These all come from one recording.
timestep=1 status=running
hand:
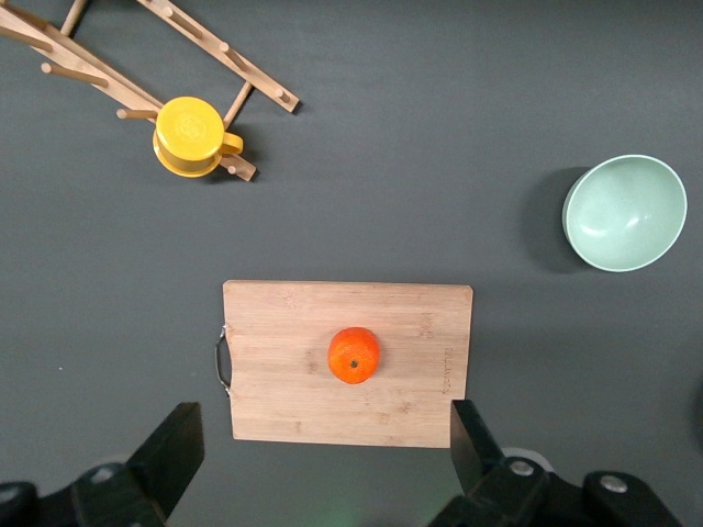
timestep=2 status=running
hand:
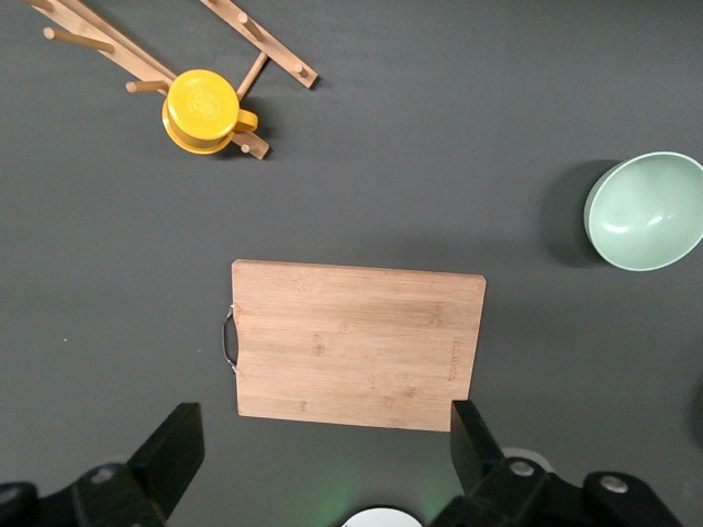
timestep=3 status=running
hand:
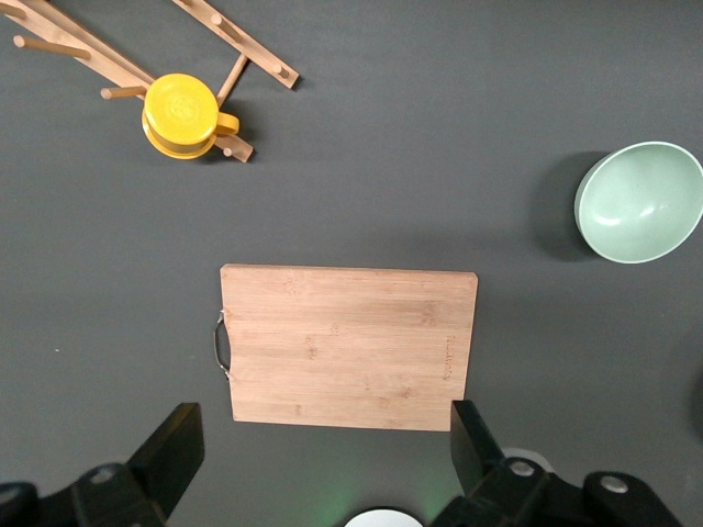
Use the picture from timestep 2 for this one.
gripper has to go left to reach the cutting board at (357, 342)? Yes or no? no
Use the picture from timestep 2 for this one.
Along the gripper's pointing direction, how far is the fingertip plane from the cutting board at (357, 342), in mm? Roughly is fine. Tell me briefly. Roughly 411 mm ahead of the tips.
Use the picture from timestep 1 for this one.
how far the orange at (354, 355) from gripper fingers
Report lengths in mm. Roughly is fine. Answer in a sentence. That's about 361 mm.
